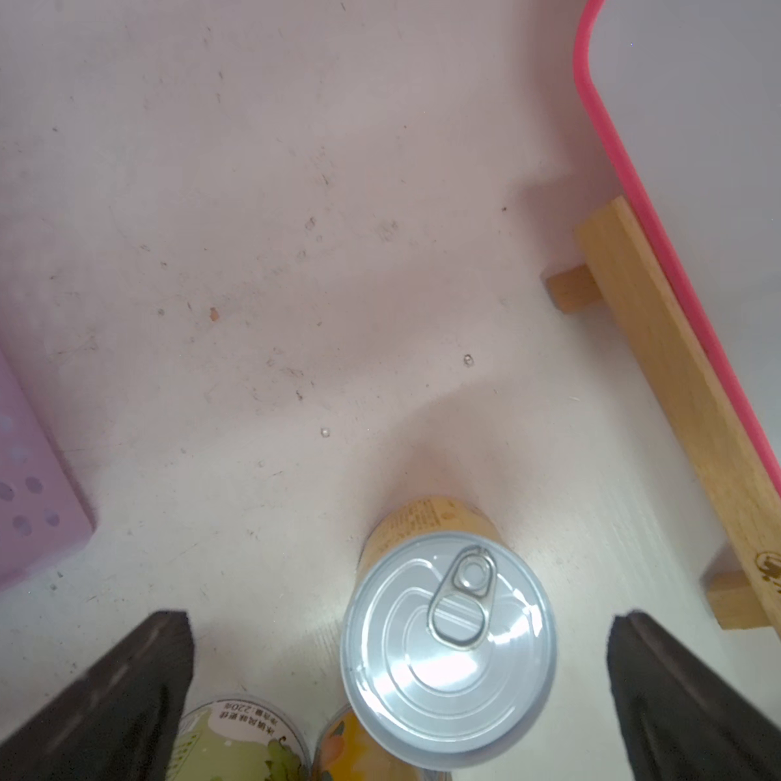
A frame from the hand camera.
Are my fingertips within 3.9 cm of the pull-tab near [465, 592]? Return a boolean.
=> false
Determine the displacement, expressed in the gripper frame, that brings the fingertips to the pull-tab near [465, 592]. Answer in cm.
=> right by 1.9 cm, down by 4.2 cm and forward by 4.7 cm
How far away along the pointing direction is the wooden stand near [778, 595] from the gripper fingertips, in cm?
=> about 5.0 cm
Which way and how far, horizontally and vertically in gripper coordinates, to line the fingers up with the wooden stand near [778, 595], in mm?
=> right by 134 mm and down by 46 mm
